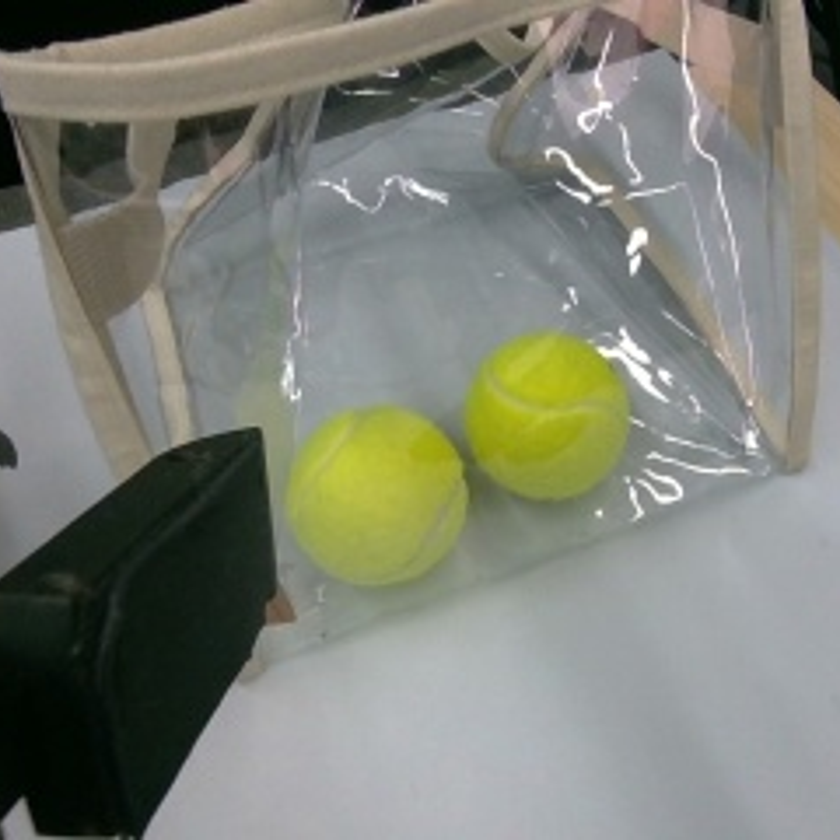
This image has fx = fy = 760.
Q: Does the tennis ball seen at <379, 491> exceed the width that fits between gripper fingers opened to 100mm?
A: nope
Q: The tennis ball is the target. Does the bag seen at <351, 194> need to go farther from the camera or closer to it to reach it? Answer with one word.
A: closer
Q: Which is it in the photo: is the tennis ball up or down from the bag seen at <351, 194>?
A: down
